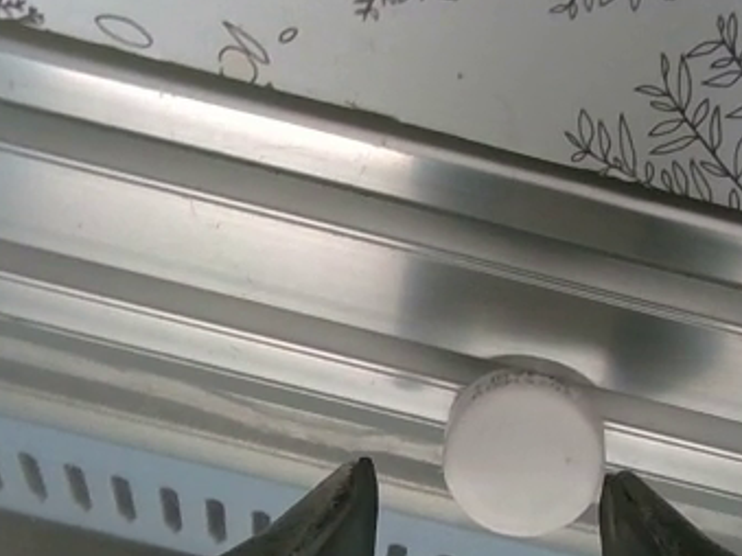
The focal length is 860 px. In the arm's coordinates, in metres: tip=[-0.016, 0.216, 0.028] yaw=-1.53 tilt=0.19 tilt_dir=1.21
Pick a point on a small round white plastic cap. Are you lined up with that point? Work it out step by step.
Small round white plastic cap: pixel (524, 447)
Spot straight below the gripper: (493, 457)
Gap right in the image ~ 0.005 m
Gap up in the image ~ 0.002 m
Image right, in the arm's axes = (cos(yaw), sin(yaw)) = (cos(-1.53), sin(-1.53)) = (0.041, -0.999)
Image up, in the arm's axes = (-sin(yaw), cos(yaw)) = (0.999, 0.041)
Move = gap right * image right + gap up * image up = 0.005 * (0.041, -0.999) + 0.002 * (0.999, 0.041) = (0.002, -0.005) m
Target = tip + move = (-0.016, 0.216) + (0.002, -0.005) = (-0.014, 0.211) m
Length of the move = sqrt(0.002**2 + (-0.005)**2) = 0.005 m
Lined up (within 0.02 m)? 0.005 < 0.02, so yes
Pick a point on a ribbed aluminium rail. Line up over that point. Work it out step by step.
Ribbed aluminium rail: pixel (123, 182)
Spot straight below the gripper: (493, 457)
Gap right in the image ~ -0.064 m
Gap up in the image ~ 0.042 m
Image right, in the arm's axes = (cos(yaw), sin(yaw)) = (cos(-1.53), sin(-1.53)) = (0.041, -0.999)
Image up, in the arm's axes = (-sin(yaw), cos(yaw)) = (0.999, 0.041)
Move = gap right * image right + gap up * image up = -0.064 * (0.041, -0.999) + 0.042 * (0.999, 0.041) = (0.039, 0.066) m
Target = tip + move = (-0.016, 0.216) + (0.039, 0.066) = (0.023, 0.282) m
Length of the move = sqrt(0.039**2 + 0.066**2) = 0.077 m
Already lined up (within 0.02 m)? 0.077 >= 0.02, so no
